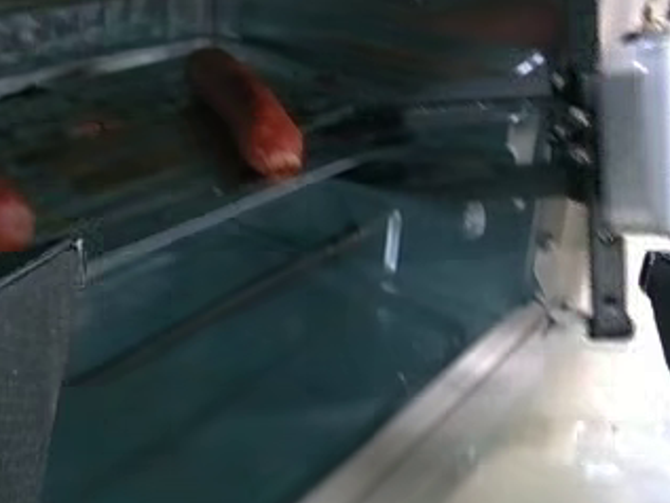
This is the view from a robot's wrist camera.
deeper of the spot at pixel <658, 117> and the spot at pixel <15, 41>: The spot at pixel <15, 41>.
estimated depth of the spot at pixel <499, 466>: 11.5 in.
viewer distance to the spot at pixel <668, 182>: 8.4 in.
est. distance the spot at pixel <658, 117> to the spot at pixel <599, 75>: 0.8 in.
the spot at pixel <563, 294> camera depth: 12.2 in.
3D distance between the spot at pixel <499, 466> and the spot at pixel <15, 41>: 10.8 in.
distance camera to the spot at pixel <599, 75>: 8.8 in.
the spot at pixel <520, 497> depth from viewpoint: 11.1 in.
